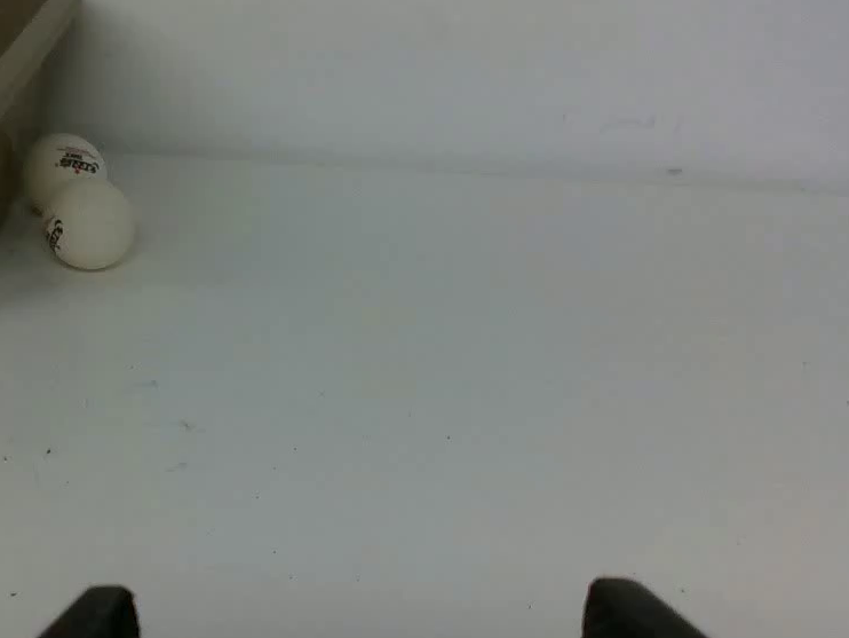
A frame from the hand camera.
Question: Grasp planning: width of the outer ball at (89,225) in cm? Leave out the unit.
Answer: 3.9

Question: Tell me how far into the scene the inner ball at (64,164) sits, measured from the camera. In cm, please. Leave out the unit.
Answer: 49.0

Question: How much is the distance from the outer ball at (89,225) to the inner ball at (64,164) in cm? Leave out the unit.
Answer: 4.9

